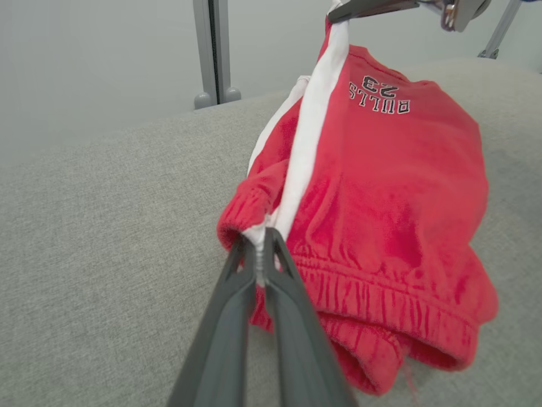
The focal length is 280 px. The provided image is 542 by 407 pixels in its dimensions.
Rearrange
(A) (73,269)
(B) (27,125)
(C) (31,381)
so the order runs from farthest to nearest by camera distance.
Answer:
(B) (27,125)
(A) (73,269)
(C) (31,381)

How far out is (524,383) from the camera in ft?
0.42

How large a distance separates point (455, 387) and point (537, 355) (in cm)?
5.4

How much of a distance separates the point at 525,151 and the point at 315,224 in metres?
0.28

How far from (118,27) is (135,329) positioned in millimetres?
525

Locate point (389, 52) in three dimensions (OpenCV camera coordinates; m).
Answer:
(0.331, -0.422, 0.787)

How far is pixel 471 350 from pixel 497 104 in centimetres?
36.7

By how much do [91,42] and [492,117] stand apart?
59.7 centimetres

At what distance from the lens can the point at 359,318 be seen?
100 millimetres

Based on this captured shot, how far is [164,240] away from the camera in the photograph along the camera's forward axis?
0.568 ft

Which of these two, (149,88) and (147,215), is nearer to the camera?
(147,215)

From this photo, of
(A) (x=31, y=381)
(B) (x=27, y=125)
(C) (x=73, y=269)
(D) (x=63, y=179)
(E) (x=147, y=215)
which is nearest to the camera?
(A) (x=31, y=381)

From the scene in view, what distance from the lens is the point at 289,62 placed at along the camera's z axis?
666mm

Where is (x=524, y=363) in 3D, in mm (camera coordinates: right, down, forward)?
(129, 81, 134)

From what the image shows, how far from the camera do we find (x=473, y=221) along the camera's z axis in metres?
0.16

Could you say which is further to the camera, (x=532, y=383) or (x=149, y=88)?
(x=149, y=88)

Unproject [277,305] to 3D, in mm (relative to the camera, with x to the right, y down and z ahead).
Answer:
(2, 26, 71)

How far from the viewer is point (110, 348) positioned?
0.417ft

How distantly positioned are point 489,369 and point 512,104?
0.36 m

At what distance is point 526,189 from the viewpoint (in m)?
0.22

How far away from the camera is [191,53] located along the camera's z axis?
55.1 centimetres

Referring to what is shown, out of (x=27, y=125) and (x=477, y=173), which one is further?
(x=27, y=125)

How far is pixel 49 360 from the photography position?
0.12m
